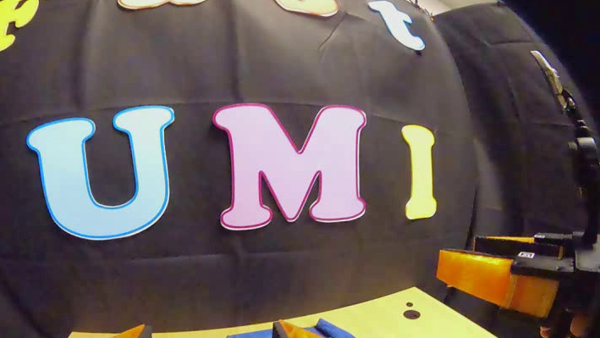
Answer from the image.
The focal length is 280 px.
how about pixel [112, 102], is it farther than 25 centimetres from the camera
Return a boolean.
True
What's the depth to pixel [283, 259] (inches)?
~24.8 inches.
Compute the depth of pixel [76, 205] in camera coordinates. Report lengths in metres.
~0.432 metres.
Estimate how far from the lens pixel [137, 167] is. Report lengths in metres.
~0.495 metres.
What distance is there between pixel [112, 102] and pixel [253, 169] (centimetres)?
~35.8 centimetres.
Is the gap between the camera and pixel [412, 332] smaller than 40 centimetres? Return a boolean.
False
